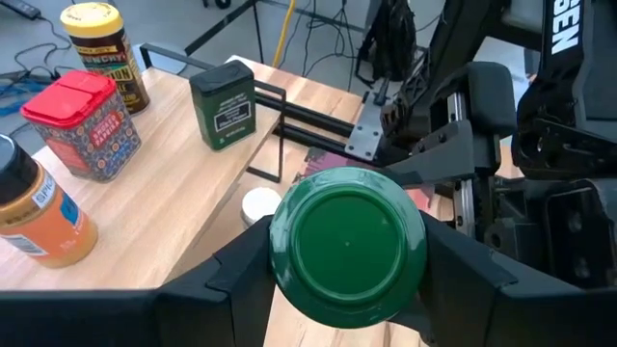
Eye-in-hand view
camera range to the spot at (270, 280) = 3.5 inches
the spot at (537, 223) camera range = 5.8 inches
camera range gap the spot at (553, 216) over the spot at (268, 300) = 2.0 inches
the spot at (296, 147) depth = 21.8 inches
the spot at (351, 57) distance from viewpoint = 82.5 inches
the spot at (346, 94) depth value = 26.0 inches
